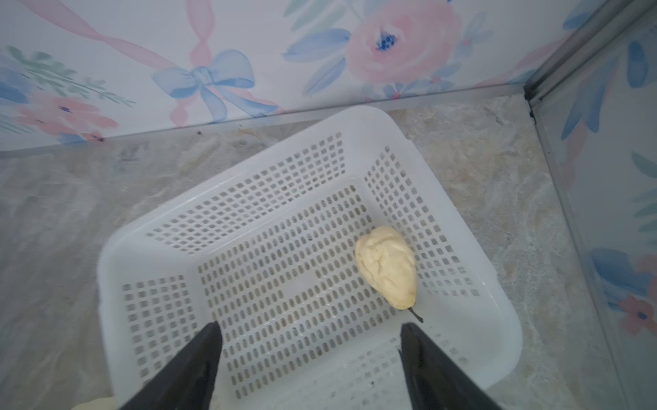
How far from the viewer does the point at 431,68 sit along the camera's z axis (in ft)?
1.08

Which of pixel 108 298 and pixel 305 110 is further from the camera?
pixel 305 110

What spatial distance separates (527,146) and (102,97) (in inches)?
25.34

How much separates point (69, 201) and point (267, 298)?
0.38 m

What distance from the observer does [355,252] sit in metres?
0.32

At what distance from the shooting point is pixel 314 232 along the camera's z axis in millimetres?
332

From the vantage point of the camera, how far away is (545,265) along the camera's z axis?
0.973 ft

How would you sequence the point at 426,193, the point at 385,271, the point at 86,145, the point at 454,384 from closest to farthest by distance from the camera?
the point at 454,384
the point at 426,193
the point at 385,271
the point at 86,145

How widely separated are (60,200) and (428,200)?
0.57 metres

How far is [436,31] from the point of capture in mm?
282

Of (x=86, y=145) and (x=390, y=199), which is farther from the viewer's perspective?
(x=86, y=145)

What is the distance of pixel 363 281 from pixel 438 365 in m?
0.24

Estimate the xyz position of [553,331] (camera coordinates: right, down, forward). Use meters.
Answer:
(0.292, 0.144, 0.280)

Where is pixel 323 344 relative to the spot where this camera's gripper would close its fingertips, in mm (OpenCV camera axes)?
(11, 117, 200)

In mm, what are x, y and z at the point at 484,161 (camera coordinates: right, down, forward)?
(251, -61, 338)

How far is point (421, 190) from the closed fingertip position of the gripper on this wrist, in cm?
18.2

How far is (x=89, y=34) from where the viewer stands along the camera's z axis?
270mm

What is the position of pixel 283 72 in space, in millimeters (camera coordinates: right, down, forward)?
(-44, -178, 330)

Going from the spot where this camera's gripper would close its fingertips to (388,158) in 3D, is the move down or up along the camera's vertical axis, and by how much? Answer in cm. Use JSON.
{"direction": "up", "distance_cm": 9.9}

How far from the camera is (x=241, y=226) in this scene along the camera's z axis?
1.070ft

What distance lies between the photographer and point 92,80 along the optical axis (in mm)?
325

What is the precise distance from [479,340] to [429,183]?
0.442ft

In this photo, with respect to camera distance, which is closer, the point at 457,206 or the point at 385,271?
the point at 385,271

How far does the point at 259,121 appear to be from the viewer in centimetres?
39.6

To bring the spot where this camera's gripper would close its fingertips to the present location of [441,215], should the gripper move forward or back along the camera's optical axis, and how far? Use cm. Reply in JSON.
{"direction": "forward", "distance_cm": 12.9}

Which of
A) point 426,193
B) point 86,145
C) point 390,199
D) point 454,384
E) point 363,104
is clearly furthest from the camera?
point 86,145

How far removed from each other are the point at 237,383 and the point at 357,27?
437 millimetres
